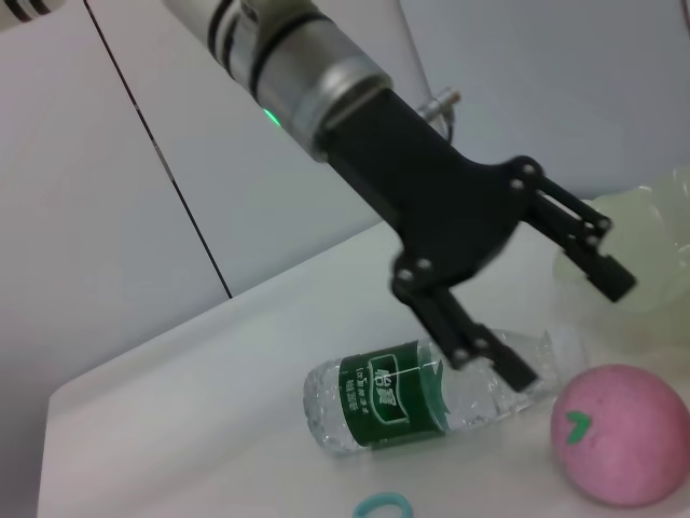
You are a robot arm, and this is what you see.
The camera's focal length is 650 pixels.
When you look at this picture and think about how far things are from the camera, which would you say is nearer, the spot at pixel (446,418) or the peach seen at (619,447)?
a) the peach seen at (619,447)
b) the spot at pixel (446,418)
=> a) the peach seen at (619,447)
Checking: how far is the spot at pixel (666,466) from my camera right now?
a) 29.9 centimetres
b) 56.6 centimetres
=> a) 29.9 centimetres
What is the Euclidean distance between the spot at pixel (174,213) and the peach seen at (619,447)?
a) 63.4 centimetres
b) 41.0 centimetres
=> a) 63.4 centimetres
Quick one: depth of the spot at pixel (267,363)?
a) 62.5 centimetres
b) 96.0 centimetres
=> a) 62.5 centimetres
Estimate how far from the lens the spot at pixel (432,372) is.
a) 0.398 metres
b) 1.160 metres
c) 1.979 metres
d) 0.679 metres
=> a) 0.398 metres
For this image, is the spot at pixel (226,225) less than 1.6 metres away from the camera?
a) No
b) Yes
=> b) Yes
